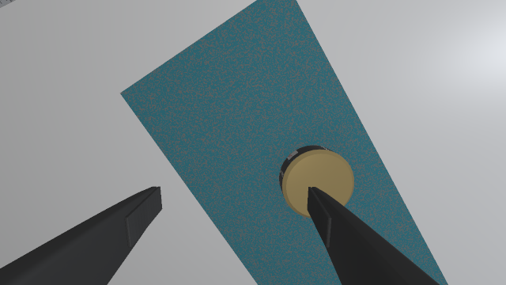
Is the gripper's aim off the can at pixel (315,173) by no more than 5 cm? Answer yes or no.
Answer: no
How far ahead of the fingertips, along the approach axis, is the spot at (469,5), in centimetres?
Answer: 16.3 cm
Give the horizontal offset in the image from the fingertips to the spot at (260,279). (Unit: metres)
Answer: right 0.022 m
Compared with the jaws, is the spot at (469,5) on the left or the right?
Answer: right
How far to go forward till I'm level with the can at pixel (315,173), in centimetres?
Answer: 11.9 cm
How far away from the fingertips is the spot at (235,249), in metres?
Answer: 0.212 m
